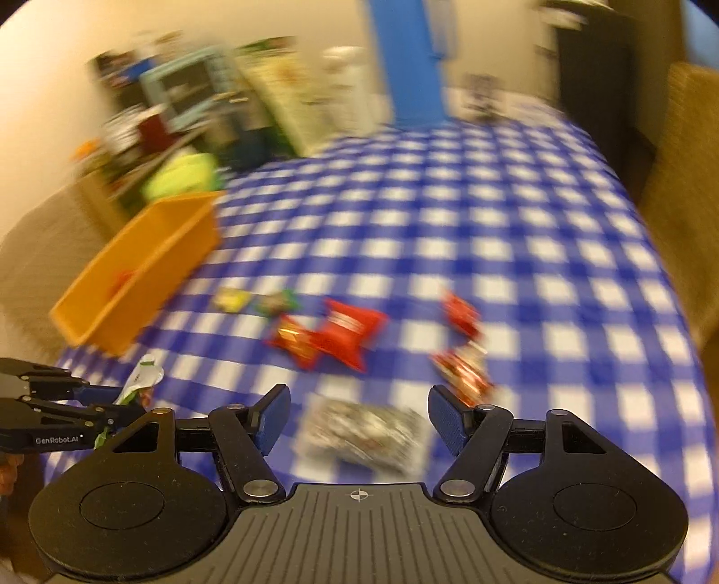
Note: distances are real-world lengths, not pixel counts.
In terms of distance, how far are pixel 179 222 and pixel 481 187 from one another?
0.450 meters

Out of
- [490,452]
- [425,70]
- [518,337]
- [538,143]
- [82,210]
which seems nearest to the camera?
[490,452]

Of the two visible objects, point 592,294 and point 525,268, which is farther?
point 525,268

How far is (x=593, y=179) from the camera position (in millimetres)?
352

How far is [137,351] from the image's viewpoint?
33.3 cm

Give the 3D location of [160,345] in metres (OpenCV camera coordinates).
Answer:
(-0.222, 0.038, 0.331)

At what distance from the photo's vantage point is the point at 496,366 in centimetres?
22.8

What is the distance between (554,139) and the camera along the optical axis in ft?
1.460

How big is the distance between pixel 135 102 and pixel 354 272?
1.293m

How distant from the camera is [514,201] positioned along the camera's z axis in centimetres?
35.0

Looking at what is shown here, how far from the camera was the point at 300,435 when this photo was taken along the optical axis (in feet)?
0.747

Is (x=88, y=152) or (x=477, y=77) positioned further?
(x=88, y=152)

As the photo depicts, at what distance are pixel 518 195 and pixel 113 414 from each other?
47.0cm

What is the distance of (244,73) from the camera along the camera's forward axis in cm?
46.1

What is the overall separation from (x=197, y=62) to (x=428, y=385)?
1.508 m

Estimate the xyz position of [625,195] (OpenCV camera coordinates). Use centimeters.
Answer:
(35.4, -15.3, 32.0)

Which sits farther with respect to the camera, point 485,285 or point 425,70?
point 425,70

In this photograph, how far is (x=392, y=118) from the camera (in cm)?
57.6

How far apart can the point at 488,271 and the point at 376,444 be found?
0.186m

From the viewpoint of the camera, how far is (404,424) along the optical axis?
0.198 m

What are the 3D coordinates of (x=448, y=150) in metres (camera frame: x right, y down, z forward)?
(0.141, -0.251, 0.471)

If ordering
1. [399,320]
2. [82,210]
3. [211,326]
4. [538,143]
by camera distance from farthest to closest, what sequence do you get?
1. [82,210]
2. [538,143]
3. [211,326]
4. [399,320]

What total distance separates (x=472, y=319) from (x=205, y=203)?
0.375 m
